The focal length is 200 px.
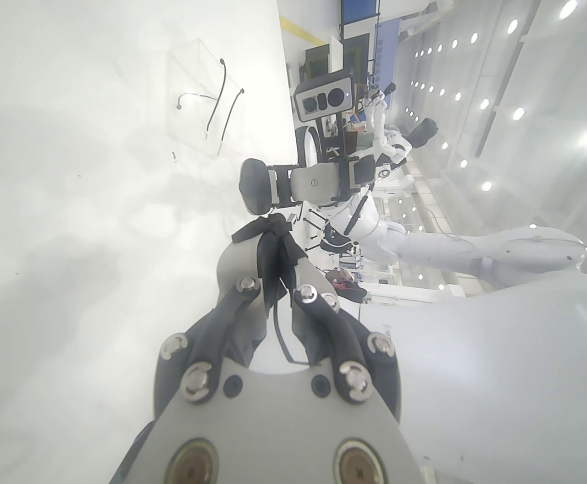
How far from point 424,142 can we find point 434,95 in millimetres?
4377

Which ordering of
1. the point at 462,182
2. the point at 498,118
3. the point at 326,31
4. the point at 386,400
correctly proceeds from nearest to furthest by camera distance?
the point at 386,400 → the point at 326,31 → the point at 498,118 → the point at 462,182

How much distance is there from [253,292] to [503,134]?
5968 mm

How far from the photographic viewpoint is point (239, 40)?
358 millimetres

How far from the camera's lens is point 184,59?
252mm

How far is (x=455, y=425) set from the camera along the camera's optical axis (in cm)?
24.2

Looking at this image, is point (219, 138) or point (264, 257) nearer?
point (264, 257)

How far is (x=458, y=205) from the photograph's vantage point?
4515 millimetres

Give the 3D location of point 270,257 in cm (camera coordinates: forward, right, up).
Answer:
(11.6, -0.7, -1.0)

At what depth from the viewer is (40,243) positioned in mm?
145

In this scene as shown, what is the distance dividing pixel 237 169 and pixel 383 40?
625.9cm

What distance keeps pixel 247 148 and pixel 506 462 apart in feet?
1.795

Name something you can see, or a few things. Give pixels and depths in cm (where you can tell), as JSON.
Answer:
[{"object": "black wrap", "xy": [279, 227], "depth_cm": 12.9}, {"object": "zip tie", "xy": [277, 324]}]

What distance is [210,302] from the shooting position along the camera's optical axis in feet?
1.032

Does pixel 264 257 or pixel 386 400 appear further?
pixel 264 257

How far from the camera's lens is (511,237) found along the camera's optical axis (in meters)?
0.403

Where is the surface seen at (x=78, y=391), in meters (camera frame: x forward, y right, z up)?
(0.169, -0.168, -0.125)

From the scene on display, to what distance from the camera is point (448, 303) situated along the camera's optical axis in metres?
0.345
